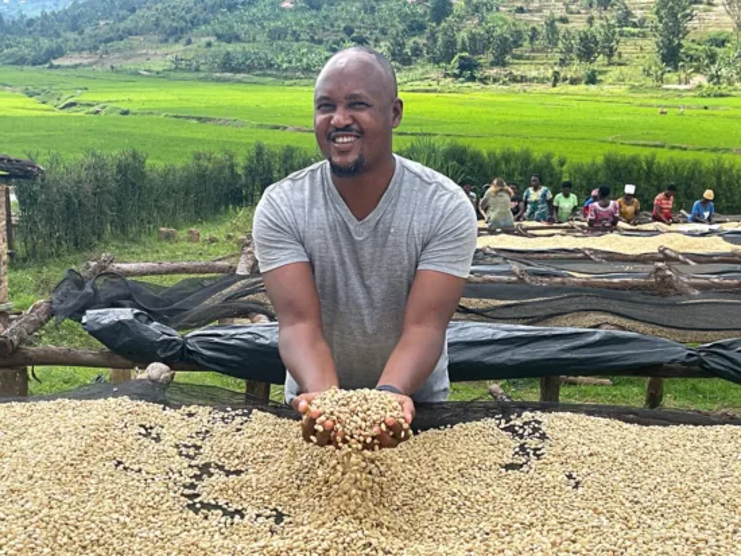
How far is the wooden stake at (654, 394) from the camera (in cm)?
497.3
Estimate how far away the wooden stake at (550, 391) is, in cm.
412.1
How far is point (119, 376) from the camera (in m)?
5.473
